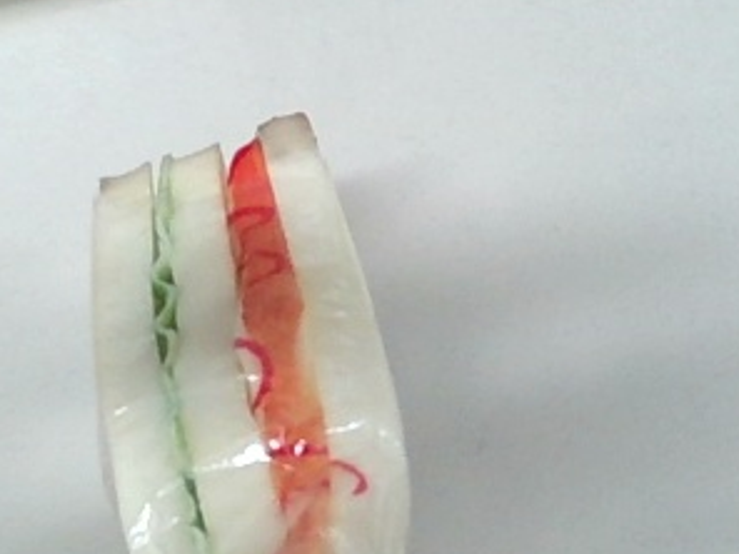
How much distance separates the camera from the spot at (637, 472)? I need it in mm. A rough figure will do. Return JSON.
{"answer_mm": 341}
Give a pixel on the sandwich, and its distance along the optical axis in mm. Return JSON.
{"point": [248, 422], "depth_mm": 153}
